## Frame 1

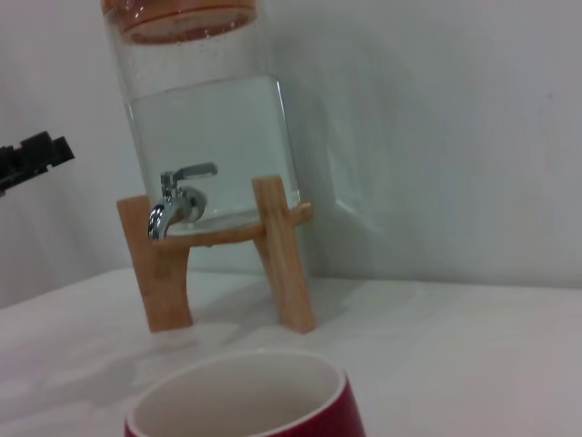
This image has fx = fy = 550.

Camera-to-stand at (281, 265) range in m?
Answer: About 0.493 m
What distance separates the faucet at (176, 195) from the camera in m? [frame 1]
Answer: About 0.485 m
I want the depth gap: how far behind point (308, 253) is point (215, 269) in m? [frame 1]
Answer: About 0.135 m
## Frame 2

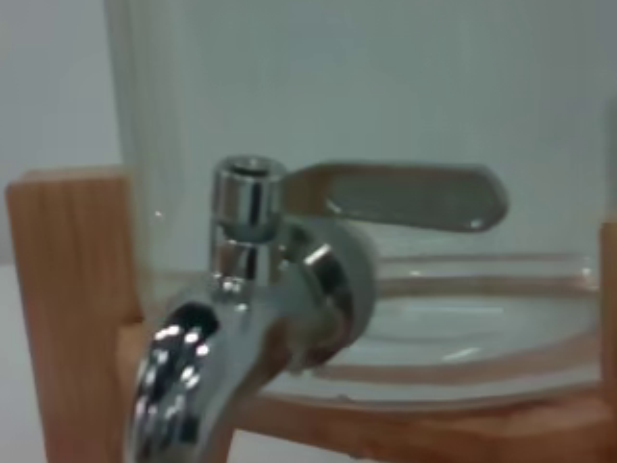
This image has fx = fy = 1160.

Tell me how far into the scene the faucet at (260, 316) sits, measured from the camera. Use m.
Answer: About 0.227 m
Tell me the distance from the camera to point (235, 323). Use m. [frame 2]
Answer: About 0.224 m
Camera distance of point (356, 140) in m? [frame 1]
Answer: About 0.589 m
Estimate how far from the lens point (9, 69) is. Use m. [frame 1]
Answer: About 1.042 m
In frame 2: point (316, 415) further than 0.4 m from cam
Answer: No
